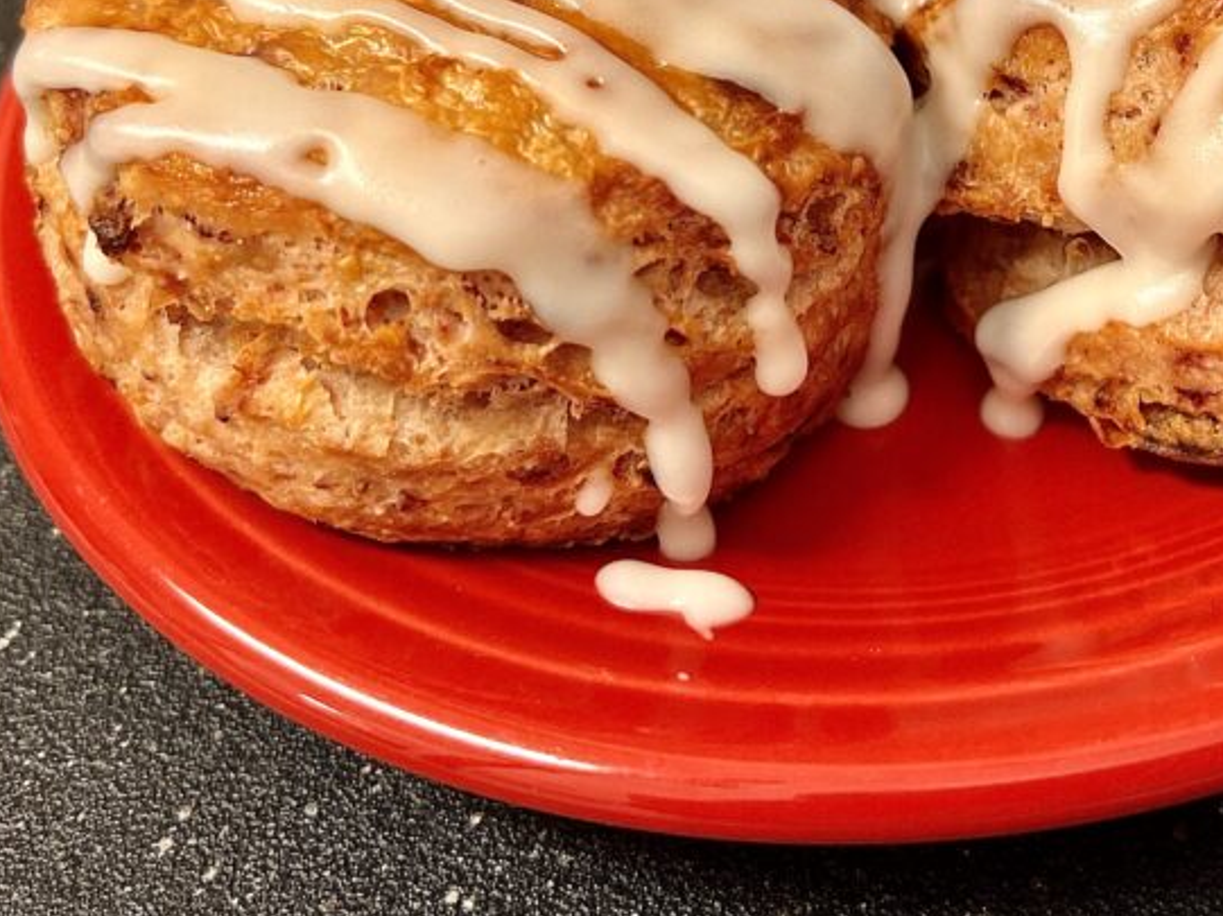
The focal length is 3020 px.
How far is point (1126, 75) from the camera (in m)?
0.259
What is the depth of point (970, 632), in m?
0.250
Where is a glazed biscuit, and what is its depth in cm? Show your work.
Location: (460, 163)
Opposite edges: (23, 96), (878, 234)
Size in pixels = √((878 − 23)² + (234 − 96)²) = 866 px
Real size ≈ 7.2 cm
Distance from the camera = focal length × real size ÷ size in pixels = 3020 × 7.2 ÷ 866 = 25.1 cm
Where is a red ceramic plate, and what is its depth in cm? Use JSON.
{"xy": [903, 525], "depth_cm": 26.5}
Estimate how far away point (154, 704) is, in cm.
27.3
